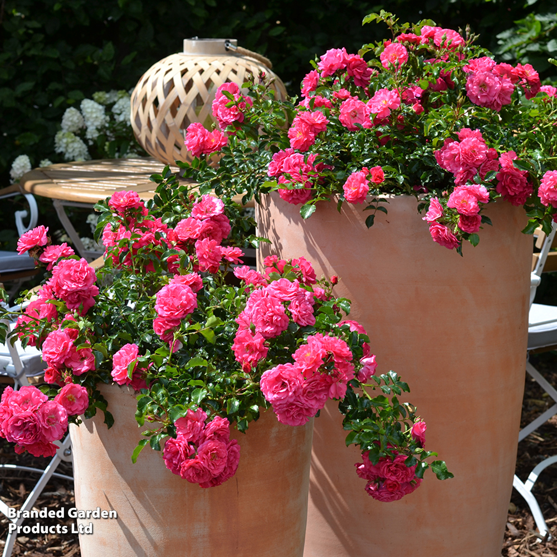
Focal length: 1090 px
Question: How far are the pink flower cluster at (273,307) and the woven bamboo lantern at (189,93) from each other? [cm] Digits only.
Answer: 83.1

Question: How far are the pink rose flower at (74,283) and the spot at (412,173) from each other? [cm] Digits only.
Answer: 58.8

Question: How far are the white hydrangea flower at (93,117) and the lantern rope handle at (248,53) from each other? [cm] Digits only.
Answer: 66.5

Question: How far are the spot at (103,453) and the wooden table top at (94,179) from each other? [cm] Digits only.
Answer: 87.6

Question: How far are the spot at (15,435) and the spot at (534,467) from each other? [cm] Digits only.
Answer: 130.7

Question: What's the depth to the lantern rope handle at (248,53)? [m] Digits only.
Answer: 2.289

